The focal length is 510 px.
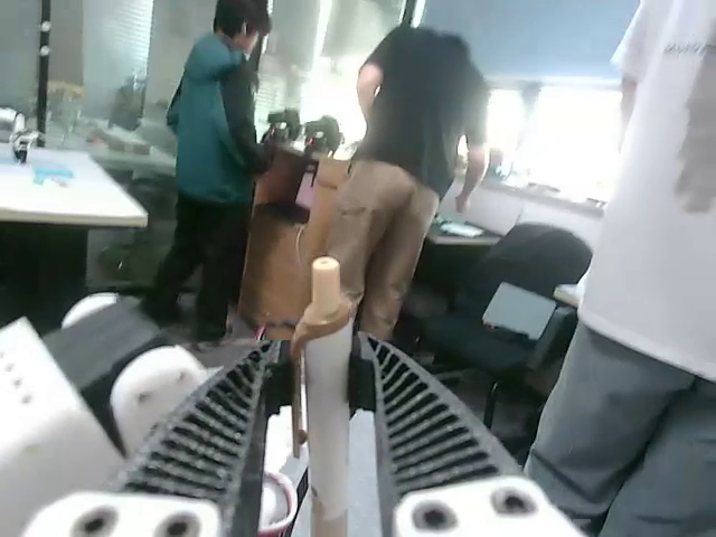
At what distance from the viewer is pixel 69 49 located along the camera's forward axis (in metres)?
1.892

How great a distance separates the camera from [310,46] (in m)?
2.529

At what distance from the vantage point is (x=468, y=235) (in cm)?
189.6

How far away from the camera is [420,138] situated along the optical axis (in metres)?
1.246

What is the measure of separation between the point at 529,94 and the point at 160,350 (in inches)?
99.02

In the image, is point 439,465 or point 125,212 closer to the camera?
point 439,465

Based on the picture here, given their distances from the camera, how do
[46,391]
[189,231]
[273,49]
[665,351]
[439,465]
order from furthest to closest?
[273,49], [189,231], [665,351], [46,391], [439,465]

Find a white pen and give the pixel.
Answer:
(326, 303)

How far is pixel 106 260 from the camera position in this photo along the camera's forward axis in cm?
198.6

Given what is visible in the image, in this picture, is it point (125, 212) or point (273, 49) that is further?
point (273, 49)

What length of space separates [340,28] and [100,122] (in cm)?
125.5

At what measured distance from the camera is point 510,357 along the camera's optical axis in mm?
1497

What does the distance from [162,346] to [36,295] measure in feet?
4.481

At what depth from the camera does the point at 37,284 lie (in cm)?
126.4

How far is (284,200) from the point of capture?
192.5 cm

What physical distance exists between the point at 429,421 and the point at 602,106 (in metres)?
2.412

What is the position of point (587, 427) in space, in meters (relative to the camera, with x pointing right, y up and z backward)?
(0.321, -0.227, -0.697)

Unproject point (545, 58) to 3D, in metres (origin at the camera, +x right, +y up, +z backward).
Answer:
(0.862, 0.903, -2.279)
